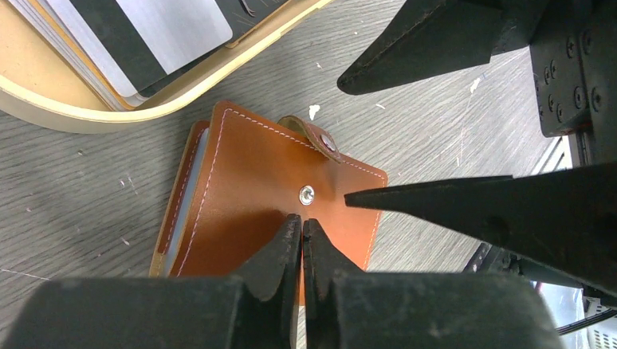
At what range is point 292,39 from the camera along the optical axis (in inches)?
7.36

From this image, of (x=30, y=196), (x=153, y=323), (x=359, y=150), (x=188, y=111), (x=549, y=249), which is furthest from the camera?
(x=359, y=150)

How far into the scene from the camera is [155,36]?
0.120 m

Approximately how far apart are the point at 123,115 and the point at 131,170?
4.8 centimetres

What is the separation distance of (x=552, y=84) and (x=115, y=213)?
0.162m

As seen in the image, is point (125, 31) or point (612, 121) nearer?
point (612, 121)

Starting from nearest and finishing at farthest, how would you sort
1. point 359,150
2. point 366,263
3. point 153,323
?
1. point 153,323
2. point 366,263
3. point 359,150

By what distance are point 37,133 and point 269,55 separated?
105 millimetres

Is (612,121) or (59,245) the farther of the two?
(59,245)

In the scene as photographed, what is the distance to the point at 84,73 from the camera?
0.110 meters

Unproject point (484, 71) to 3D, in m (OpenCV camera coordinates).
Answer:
(0.187, -0.110, 0.368)

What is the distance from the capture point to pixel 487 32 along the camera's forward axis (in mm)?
122

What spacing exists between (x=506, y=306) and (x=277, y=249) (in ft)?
0.248

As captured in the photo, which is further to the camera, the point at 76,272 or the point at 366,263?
the point at 366,263

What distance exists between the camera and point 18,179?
0.107 meters

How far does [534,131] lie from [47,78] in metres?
0.559

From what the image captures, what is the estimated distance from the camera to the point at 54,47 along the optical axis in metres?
0.106

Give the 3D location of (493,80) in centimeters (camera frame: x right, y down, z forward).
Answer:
(20.7, -10.4, 38.6)

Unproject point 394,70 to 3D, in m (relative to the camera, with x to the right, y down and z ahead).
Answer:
(0.036, -0.043, 0.145)

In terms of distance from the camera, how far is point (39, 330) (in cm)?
3.0

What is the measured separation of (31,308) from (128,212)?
105 mm

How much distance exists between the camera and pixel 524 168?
0.455 meters

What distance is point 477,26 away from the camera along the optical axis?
118 mm
